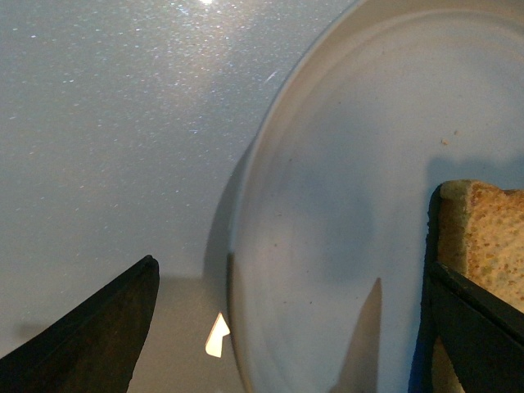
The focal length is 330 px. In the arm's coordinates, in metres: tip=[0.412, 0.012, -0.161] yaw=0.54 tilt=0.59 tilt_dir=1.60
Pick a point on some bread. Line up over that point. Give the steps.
Bread: at (491, 237)
Going straight down, the gripper lands at: (275, 262)
Offset right in the picture ≈ 0.072 m
Offset up in the picture ≈ 0.011 m
Picture right, in the arm's axes = (cos(yaw), sin(yaw)) = (cos(0.54), sin(0.54)) = (0.858, 0.514)
Picture up, in the arm's axes = (-sin(yaw), cos(yaw)) = (-0.514, 0.858)
Move = offset right × picture right + offset up × picture up = 0.072 × (0.858, 0.514) + 0.011 × (-0.514, 0.858) = (0.056, 0.046) m
Target = tip + move = (0.412, 0.012) + (0.056, 0.046) = (0.468, 0.058) m
Length of the move = √(0.056² + 0.046²) = 0.072 m
Lined up before moving (within 0.02 m)? 0.072 ≥ 0.02, so no
